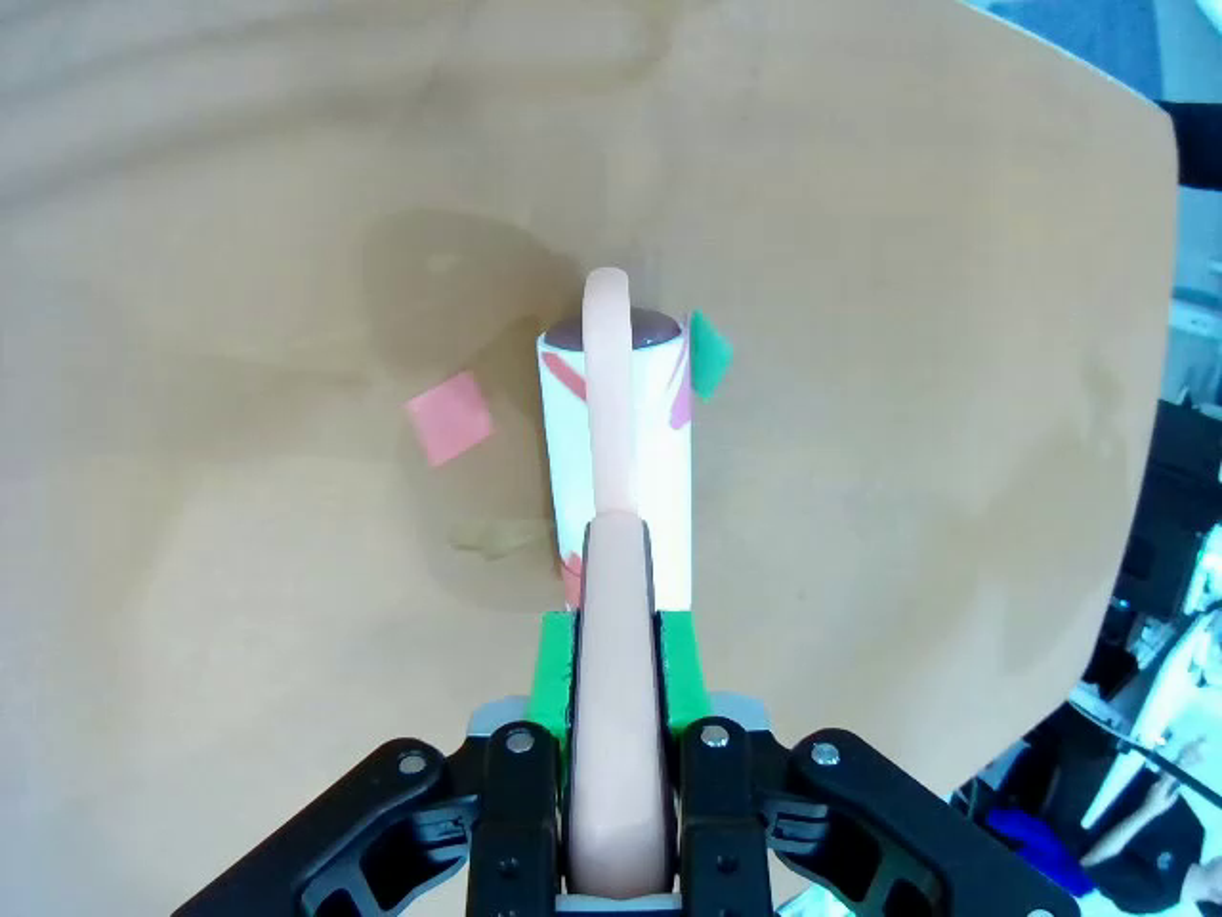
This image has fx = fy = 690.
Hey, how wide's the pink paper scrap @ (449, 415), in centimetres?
The pink paper scrap @ (449, 415): about 2.4 centimetres.

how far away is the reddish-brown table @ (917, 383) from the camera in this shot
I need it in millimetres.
Roughly 311 millimetres from the viewpoint.

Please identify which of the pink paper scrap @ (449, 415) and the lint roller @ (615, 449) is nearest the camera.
The closer one is the lint roller.

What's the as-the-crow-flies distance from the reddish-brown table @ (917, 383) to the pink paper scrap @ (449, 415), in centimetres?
22.2 centimetres

